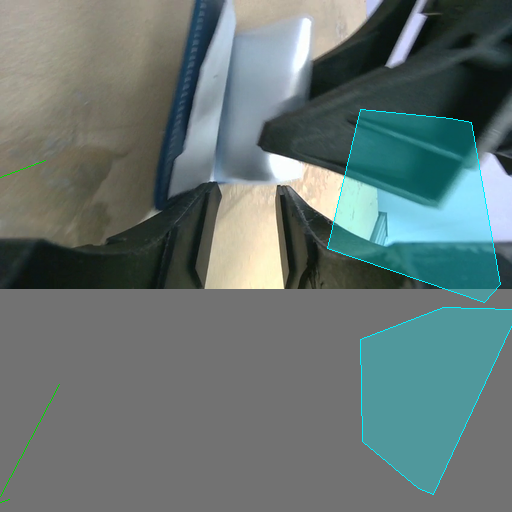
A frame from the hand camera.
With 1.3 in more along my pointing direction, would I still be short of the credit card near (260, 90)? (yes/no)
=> Yes.
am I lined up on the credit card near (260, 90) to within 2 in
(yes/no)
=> Yes.
